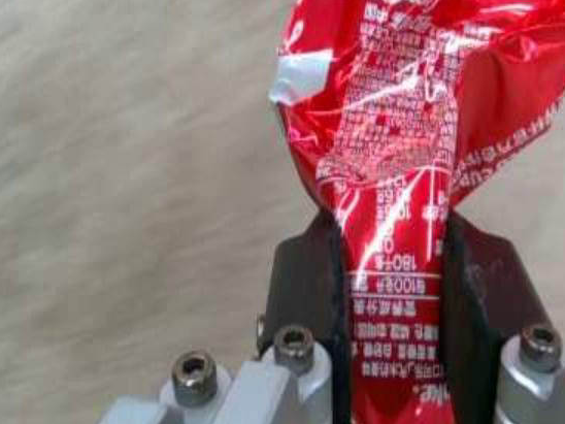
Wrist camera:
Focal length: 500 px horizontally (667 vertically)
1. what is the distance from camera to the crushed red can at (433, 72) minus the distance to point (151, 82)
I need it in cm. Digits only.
-13.5
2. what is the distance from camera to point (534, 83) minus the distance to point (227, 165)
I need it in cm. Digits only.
-11.1
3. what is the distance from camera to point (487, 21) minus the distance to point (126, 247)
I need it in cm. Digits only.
-10.2
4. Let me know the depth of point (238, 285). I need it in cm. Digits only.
20.6
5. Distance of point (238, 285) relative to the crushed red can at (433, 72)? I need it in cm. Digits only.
11.4
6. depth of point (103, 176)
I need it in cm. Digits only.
23.4
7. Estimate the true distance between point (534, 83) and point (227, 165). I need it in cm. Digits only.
14.1
